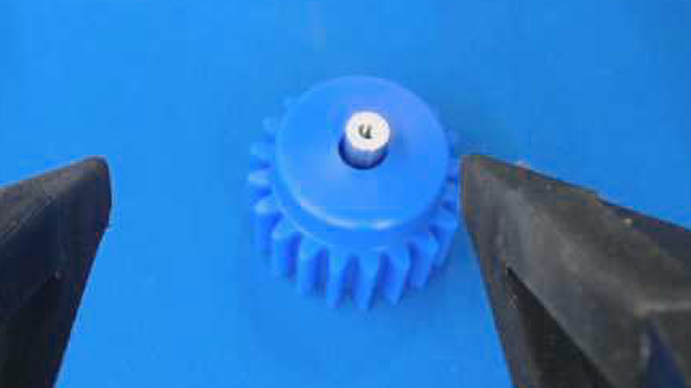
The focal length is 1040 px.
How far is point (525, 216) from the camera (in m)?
0.123
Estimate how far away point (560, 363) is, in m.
0.125
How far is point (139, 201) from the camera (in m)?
0.329
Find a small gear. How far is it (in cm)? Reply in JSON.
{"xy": [352, 181], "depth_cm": 28.4}
